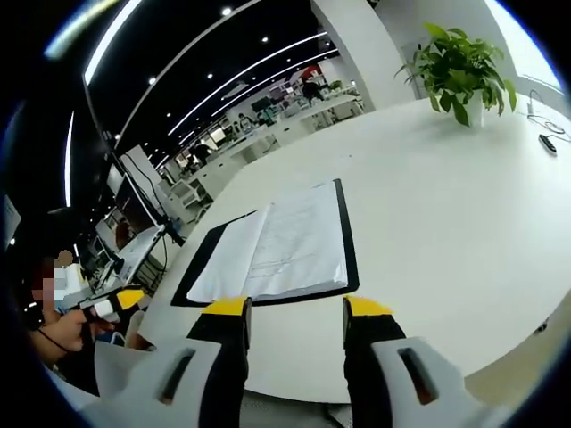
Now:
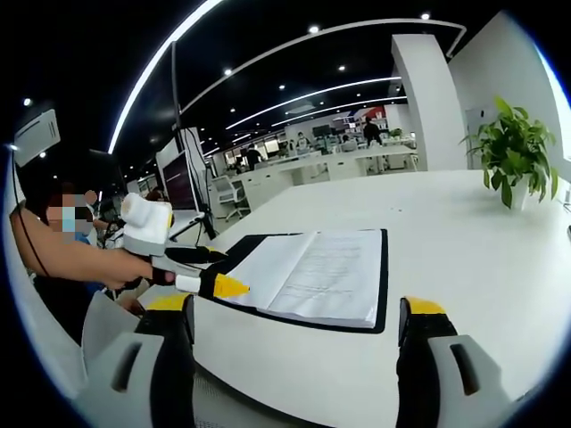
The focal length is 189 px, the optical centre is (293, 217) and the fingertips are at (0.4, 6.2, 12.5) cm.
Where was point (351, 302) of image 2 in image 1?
[316, 265]
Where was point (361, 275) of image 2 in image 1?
[321, 233]
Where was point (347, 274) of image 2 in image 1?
[307, 236]
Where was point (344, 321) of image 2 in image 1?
[314, 287]
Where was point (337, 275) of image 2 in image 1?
[297, 240]
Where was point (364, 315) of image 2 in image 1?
[332, 276]
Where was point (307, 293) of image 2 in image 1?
[272, 269]
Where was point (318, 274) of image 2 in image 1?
[279, 245]
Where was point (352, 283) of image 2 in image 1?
[314, 244]
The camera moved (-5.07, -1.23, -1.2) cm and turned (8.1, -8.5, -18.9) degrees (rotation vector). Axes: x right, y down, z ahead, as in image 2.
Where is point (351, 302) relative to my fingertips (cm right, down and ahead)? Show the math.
Same point in image 1: (316, 265)
Lens distortion: too large to triangulate
Estimated depth ≈ 27.0 cm
Right of the camera ≈ 9.3 cm
Down from the camera ≈ 13.6 cm
Offset = (right, down, depth) - fingertips = (9.3, 13.6, 27.0) - (0.4, 6.2, 12.5) = (8.9, 7.4, 14.5) cm
Between the fingers? no
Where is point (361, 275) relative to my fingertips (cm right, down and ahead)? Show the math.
Same point in image 1: (321, 233)
Lens distortion: too large to triangulate
Estimated depth ≈ 32.5 cm
Right of the camera ≈ 12.8 cm
Down from the camera ≈ 10.9 cm
Offset = (right, down, depth) - fingertips = (12.8, 10.9, 32.5) - (0.4, 6.2, 12.5) = (12.4, 4.7, 20.0) cm
Between the fingers? no
